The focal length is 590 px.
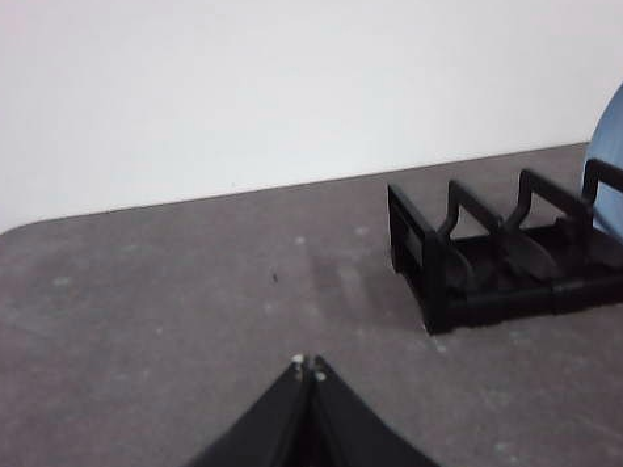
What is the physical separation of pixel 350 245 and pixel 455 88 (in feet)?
1.05

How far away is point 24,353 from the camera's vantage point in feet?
1.53

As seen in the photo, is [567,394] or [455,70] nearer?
[567,394]

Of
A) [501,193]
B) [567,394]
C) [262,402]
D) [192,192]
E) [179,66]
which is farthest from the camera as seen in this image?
[192,192]

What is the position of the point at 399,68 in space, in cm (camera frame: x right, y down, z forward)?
(11.2, -20.9, 76.9)

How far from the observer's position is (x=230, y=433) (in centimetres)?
9.4

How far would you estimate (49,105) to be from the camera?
739 millimetres

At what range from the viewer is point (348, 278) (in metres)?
0.52

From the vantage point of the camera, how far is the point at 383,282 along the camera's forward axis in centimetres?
50.8

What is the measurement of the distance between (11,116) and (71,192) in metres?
0.11

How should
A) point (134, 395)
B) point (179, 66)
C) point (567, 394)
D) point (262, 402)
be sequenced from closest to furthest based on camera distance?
1. point (262, 402)
2. point (567, 394)
3. point (134, 395)
4. point (179, 66)

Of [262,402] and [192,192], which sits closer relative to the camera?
[262,402]

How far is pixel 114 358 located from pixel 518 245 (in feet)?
1.09

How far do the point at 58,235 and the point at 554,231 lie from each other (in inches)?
21.87

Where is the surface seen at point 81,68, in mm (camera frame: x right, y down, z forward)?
(-277, -199, 730)

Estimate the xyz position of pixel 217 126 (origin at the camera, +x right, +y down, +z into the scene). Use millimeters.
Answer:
(-121, -137, 770)

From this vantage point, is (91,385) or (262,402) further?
(91,385)

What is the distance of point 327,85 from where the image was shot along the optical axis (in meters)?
0.77

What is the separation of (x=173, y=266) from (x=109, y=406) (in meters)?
0.21

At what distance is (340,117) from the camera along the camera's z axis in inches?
30.87

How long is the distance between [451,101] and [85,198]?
49.6 cm

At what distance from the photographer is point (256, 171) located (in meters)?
0.80

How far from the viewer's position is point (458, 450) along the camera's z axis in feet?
1.05
